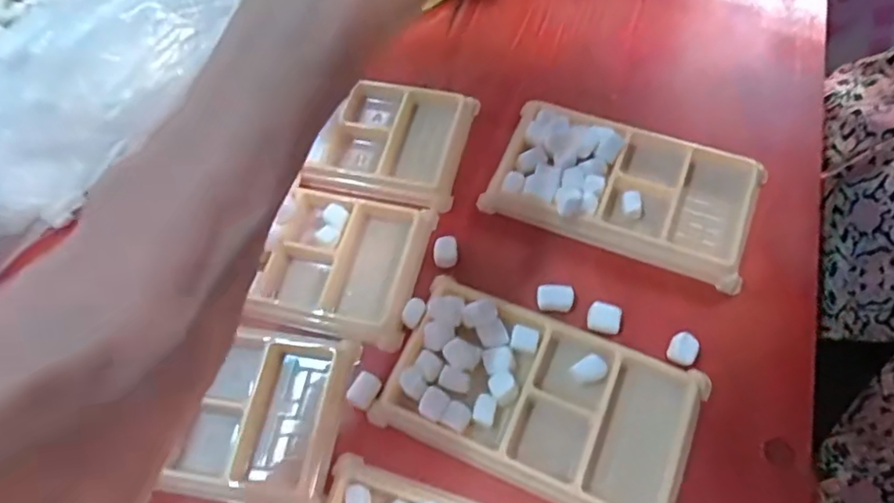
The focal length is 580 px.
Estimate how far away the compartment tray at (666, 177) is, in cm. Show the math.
Opposite edges: (507, 146), (750, 227)
Physical size ≈ 13.7 cm
Apparent size = √((750 - 507)² + (227 - 146)²) = 256 px
Distance from the camera = focal length × physical size / apparent size = 580 × 13.7 / 256 = 31.0 cm
